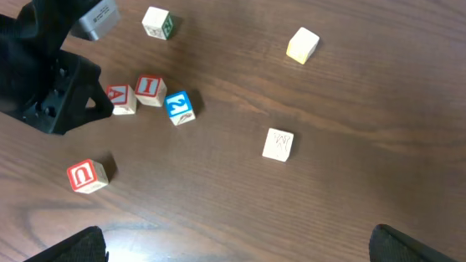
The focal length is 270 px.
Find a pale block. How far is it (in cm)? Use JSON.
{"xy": [278, 147], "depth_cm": 32.4}
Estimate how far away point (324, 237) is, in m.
0.32
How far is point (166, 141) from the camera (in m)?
0.36
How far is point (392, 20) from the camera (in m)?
0.40
